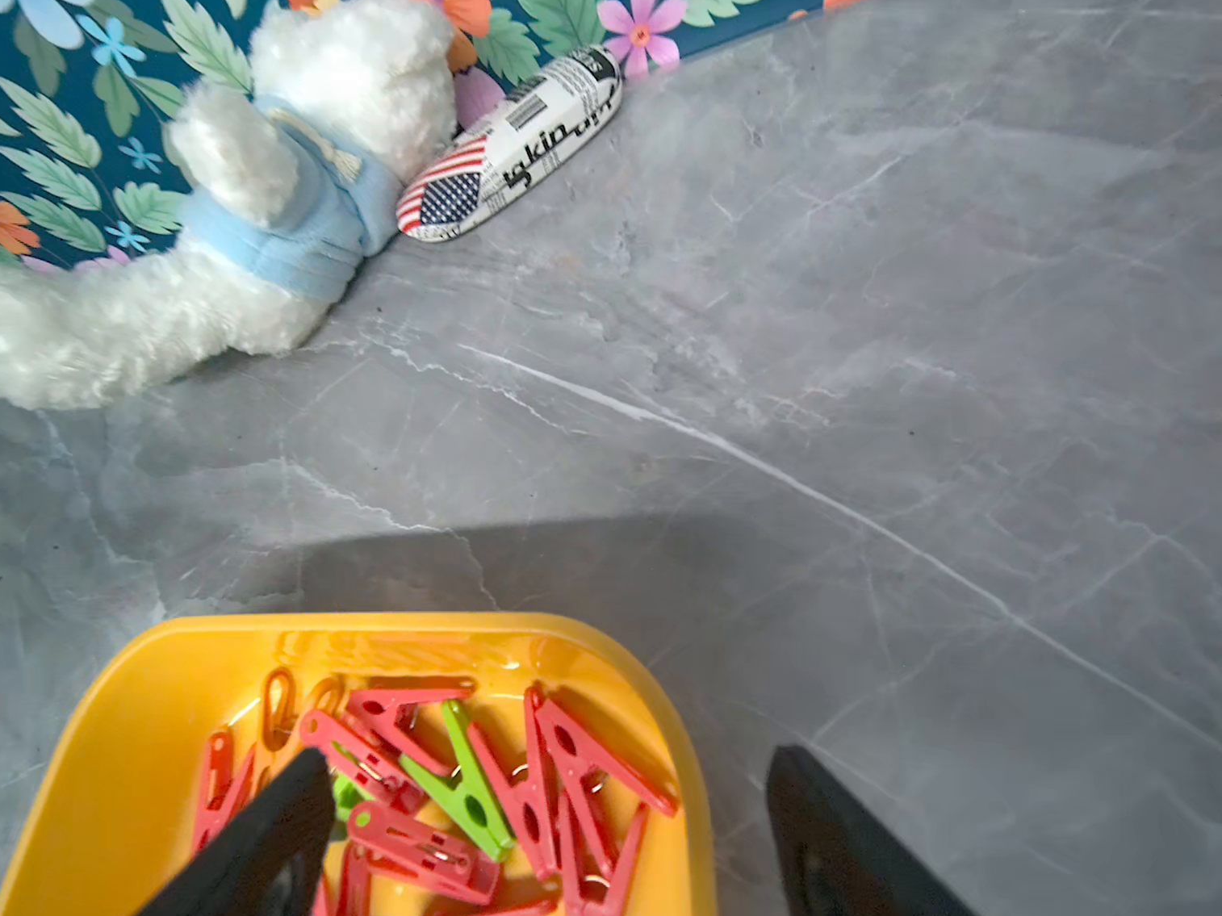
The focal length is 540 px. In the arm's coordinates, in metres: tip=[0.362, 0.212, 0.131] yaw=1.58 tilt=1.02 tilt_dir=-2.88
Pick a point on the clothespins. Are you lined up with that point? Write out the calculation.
Clothespins: at (474, 800)
Spot straight below the gripper: (657, 783)
Offset right in the picture ≈ -0.069 m
Offset up in the picture ≈ -0.005 m
Picture right, in the arm's axes = (cos(yaw), sin(yaw)) = (cos(1.58), sin(1.58)) = (-0.009, 1.000)
Picture up, in the arm's axes = (-sin(yaw), cos(yaw)) = (-1.000, -0.009)
Move = offset right · picture right + offset up · picture up = -0.069 · (-0.009, 1.000) + (-0.005) · (-1.000, -0.009) = (0.006, -0.069) m
New position = tip + move = (0.362, 0.212) + (0.006, -0.069) = (0.368, 0.143) m
Length of the move = √(0.006² + (-0.069)²) = 0.069 m
Lined up (within 0.02 m)? 0.069 ≥ 0.02, so no
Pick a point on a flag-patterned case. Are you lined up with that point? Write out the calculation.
Flag-patterned case: at (507, 146)
Spot straight below the gripper: (657, 783)
Offset right in the picture ≈ -0.051 m
Offset up in the picture ≈ 0.305 m
Picture right, in the arm's axes = (cos(yaw), sin(yaw)) = (cos(1.58), sin(1.58)) = (-0.009, 1.000)
Picture up, in the arm's axes = (-sin(yaw), cos(yaw)) = (-1.000, -0.009)
Move = offset right · picture right + offset up · picture up = -0.051 · (-0.009, 1.000) + 0.305 · (-1.000, -0.009) = (-0.305, -0.054) m
New position = tip + move = (0.362, 0.212) + (-0.305, -0.054) = (0.057, 0.158) m
Length of the move = √((-0.305)² + (-0.054)²) = 0.310 m
Lined up (within 0.02 m)? 0.310 ≥ 0.02, so no
